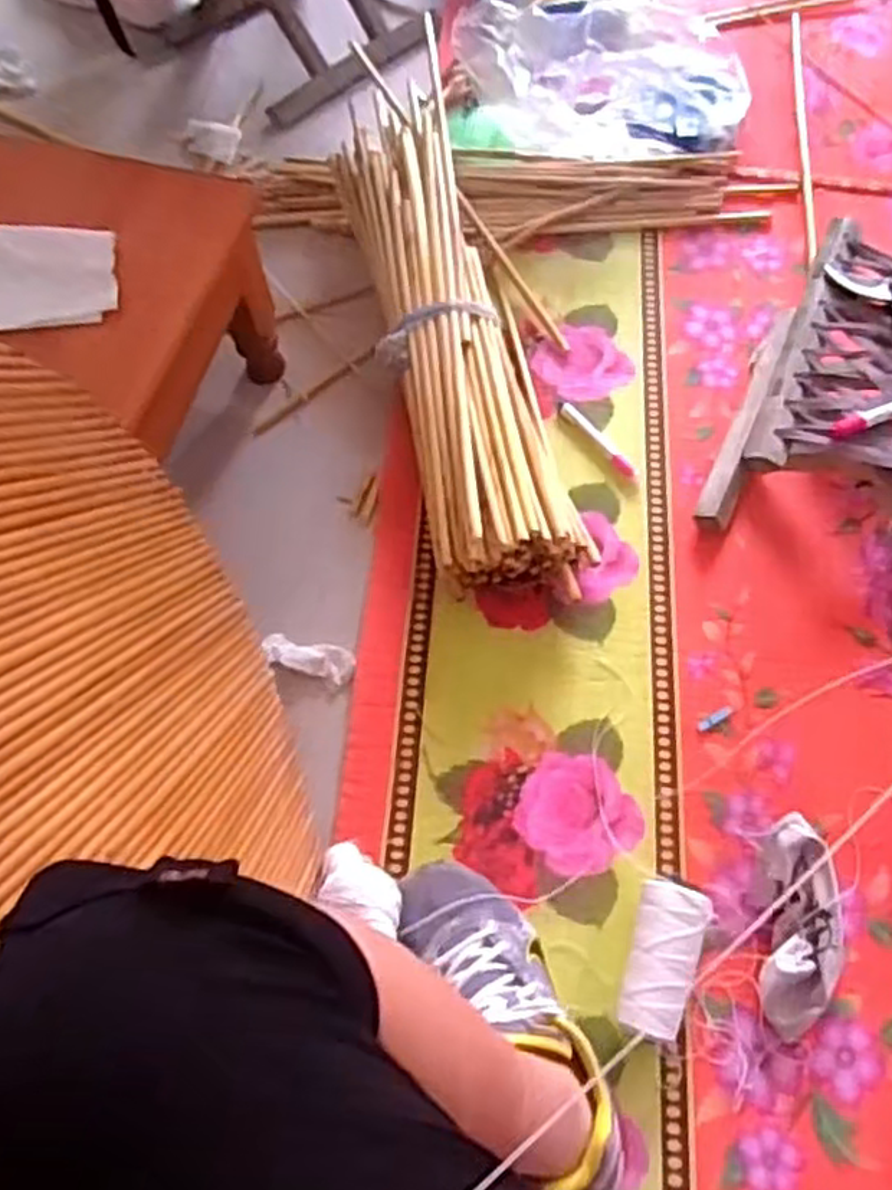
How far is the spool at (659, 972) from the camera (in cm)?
69.6
